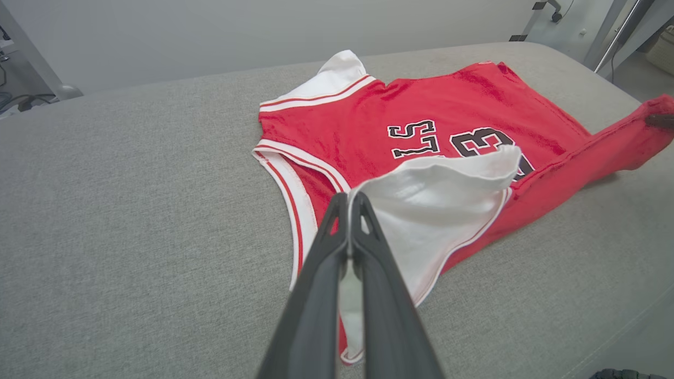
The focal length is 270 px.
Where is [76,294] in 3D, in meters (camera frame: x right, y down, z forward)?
(-0.198, 0.081, 0.195)

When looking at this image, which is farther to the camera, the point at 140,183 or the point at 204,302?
the point at 140,183

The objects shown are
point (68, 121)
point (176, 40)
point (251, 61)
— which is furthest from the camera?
point (251, 61)

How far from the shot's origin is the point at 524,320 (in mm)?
222

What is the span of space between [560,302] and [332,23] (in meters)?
0.637

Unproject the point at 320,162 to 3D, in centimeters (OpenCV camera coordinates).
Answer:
(-1.7, -2.8, 27.6)

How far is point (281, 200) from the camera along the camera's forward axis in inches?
9.98

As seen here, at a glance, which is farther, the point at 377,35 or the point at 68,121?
the point at 377,35

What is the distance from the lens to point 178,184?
0.256m

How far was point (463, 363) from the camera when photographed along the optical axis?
0.201 metres

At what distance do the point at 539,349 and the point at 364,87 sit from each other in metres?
0.330

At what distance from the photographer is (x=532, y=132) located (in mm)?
337

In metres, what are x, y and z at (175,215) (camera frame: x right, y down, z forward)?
(-0.144, 0.024, 0.237)

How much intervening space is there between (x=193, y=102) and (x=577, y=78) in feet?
2.162

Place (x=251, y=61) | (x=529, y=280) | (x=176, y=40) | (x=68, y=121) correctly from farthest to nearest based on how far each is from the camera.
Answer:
1. (x=251, y=61)
2. (x=176, y=40)
3. (x=68, y=121)
4. (x=529, y=280)

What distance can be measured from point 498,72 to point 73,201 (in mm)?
562

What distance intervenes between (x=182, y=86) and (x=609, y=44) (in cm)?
148.7

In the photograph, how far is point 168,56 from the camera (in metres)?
0.549

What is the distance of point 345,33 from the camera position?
61.5 cm

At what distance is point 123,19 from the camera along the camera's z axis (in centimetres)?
47.3

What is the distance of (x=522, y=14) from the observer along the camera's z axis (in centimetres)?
69.8

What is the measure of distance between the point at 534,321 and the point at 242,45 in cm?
67.6

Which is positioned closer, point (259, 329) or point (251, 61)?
point (259, 329)
